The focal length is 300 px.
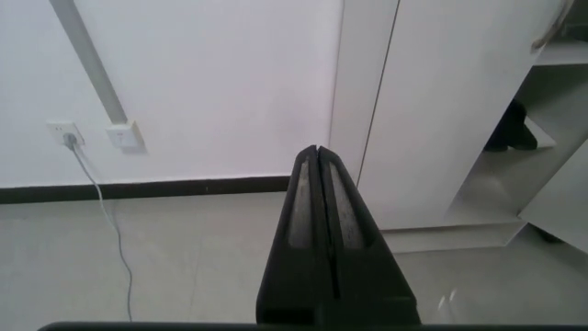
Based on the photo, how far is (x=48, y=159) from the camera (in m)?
0.91

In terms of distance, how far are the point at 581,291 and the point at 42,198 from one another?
1.73m

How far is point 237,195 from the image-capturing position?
1.07 meters

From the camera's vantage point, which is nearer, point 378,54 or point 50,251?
point 378,54

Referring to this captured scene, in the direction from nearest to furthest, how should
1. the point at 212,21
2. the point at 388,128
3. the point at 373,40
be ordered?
the point at 373,40, the point at 388,128, the point at 212,21

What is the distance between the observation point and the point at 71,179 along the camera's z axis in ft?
3.18

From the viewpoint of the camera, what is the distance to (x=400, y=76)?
50.5 centimetres

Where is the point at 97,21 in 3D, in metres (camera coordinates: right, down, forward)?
(-0.435, -0.333, 0.671)

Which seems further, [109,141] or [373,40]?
[109,141]

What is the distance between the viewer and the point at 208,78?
0.79 m

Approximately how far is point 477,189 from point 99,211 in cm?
123.3

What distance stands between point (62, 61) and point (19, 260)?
617 millimetres

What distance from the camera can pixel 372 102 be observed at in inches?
21.24

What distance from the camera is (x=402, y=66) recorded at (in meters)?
0.49

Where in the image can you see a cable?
[70, 141]

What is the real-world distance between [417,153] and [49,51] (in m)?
0.87

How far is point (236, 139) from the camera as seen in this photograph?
3.041 feet

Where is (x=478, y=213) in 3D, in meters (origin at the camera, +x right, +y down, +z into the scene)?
(0.555, 0.131, 0.878)
